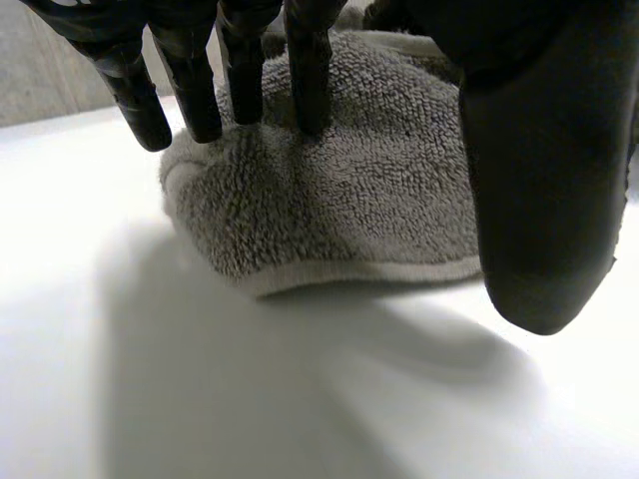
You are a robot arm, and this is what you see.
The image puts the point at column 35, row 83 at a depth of 544 millimeters.
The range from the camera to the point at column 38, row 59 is 537 millimeters.
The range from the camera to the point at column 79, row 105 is 582 millimeters.
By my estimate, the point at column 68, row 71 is 560 millimeters from the camera.
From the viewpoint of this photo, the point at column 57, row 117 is 570 millimeters away.
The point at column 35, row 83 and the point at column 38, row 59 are 32 millimeters apart.
